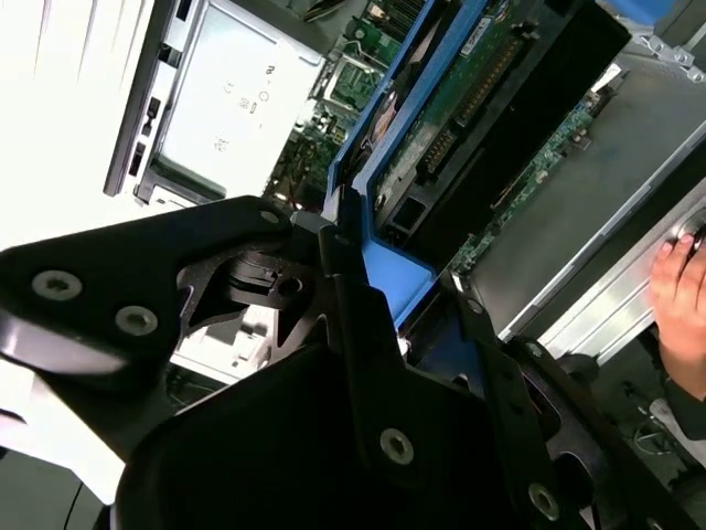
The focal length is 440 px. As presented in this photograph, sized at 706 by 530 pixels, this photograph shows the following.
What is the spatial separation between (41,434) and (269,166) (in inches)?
10.27

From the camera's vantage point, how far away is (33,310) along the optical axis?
62mm

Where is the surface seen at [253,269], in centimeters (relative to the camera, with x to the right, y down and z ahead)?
(-2.4, 0.2, 10.6)

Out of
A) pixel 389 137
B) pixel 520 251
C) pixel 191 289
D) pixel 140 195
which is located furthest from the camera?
pixel 520 251

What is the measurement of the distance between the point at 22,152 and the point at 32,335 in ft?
1.772

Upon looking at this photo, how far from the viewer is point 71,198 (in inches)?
19.86

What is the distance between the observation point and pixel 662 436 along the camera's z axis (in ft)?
5.930

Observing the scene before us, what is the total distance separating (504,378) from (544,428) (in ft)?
0.088

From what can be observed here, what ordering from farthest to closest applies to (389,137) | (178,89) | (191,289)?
(178,89) → (389,137) → (191,289)

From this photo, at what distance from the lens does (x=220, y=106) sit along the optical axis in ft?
0.954

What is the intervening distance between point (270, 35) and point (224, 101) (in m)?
0.052

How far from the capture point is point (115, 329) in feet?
0.214

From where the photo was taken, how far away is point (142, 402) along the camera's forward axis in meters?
0.068

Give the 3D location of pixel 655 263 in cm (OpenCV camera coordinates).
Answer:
(36.2, 0.1, 51.4)

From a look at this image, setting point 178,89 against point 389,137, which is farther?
point 178,89

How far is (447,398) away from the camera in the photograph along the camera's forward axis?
0.283ft

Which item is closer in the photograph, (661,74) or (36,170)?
(661,74)

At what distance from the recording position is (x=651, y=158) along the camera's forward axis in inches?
12.38

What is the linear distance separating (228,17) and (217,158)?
0.091 meters

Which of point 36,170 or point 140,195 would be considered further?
point 36,170

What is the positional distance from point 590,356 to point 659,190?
378 millimetres

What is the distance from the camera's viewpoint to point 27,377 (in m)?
0.065

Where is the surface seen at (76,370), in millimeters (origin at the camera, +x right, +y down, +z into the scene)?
(-41, 16, 65)
